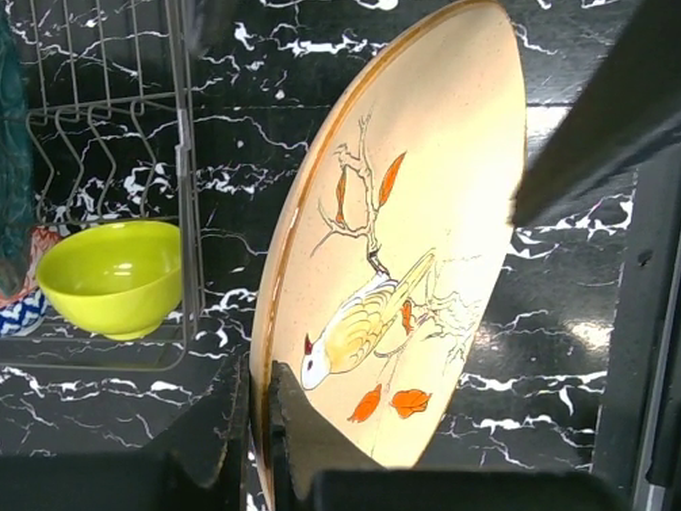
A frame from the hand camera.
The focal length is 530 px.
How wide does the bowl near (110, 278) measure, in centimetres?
9.8 cm
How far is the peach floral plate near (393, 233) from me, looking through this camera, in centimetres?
19.5 cm
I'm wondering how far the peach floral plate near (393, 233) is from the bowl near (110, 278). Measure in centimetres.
27.7 cm
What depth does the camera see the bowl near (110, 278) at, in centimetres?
41.3 cm
